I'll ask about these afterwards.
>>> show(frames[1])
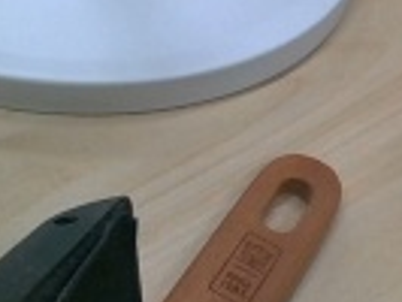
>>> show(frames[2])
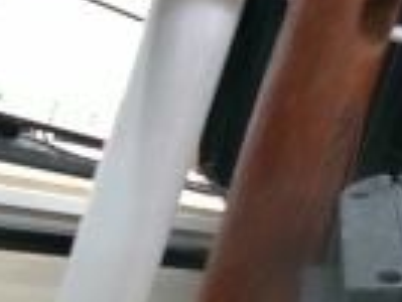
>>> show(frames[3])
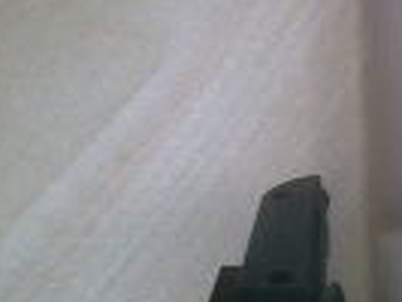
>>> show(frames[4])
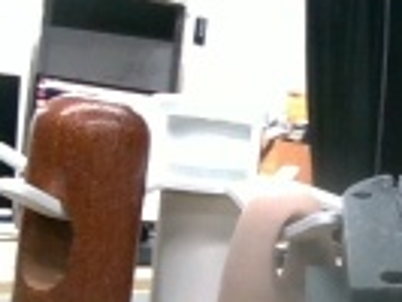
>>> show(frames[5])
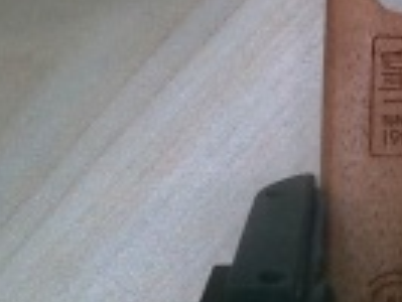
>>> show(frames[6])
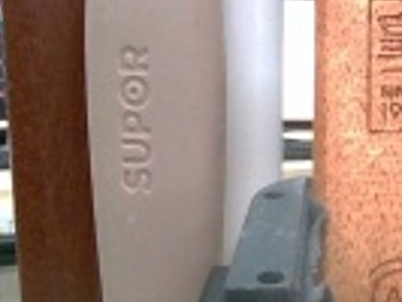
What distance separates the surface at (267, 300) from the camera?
7.0cm
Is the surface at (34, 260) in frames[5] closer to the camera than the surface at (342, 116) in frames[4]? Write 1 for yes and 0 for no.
1
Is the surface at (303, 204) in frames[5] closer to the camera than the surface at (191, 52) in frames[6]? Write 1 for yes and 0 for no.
1
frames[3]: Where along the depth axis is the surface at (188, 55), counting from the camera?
12.7cm
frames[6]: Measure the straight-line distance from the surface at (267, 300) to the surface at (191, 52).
5.3cm
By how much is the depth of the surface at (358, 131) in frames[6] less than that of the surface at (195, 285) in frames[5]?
2.1cm
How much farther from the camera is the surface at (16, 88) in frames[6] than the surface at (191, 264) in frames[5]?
2.1cm
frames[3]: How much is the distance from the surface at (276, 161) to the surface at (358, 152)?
1.6cm
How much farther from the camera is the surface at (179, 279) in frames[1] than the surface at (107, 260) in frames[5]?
4.6cm
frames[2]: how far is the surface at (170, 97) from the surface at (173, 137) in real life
0.8cm
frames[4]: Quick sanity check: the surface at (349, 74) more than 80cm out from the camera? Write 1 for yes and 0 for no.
1
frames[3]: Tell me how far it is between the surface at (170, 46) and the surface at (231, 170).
2.6cm
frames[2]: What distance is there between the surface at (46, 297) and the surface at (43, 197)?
26.7cm
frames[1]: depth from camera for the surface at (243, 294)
15.6cm
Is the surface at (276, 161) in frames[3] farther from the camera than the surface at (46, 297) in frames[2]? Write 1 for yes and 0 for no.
0
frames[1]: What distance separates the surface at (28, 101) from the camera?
19.4cm
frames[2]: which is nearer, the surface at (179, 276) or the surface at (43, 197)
the surface at (43, 197)
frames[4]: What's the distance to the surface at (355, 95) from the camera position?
143.8cm
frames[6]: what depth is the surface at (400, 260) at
8.4cm
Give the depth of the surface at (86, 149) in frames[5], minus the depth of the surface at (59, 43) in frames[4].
-375.6cm
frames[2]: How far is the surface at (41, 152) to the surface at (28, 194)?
28.5cm
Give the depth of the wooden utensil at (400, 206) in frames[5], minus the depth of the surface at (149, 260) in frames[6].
-3.2cm
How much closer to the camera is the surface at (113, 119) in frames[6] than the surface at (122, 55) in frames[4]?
385.6cm
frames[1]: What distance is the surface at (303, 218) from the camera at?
17.2cm
